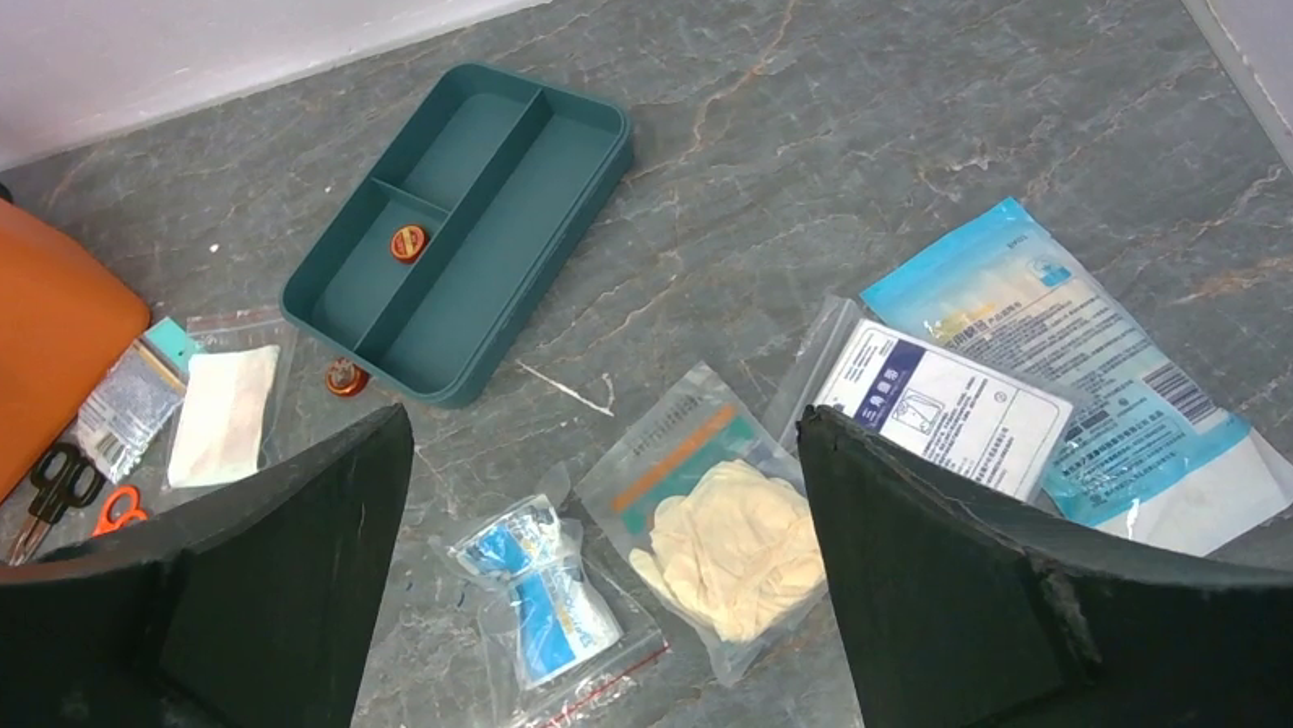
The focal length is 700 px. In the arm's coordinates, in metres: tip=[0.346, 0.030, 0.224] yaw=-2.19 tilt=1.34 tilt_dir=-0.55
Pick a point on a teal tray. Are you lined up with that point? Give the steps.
Teal tray: at (505, 160)
Spot straight below the gripper: (725, 558)
Error right in the image ≈ -0.123 m
Error up in the image ≈ 0.251 m
Image right, in the arm's axes = (cos(yaw), sin(yaw)) = (cos(-2.19), sin(-2.19)) = (-0.580, -0.814)
Image up, in the arm's axes = (-sin(yaw), cos(yaw)) = (0.814, -0.580)
Move = error right * image right + error up * image up = -0.123 * (-0.580, -0.814) + 0.251 * (0.814, -0.580) = (0.276, -0.045) m
New position = tip + move = (0.346, 0.030) + (0.276, -0.045) = (0.622, -0.015) m
Length of the move = sqrt(0.276^2 + (-0.045)^2) = 0.280 m
Lined up (within 0.02 m)? 0.280 >= 0.02, so no
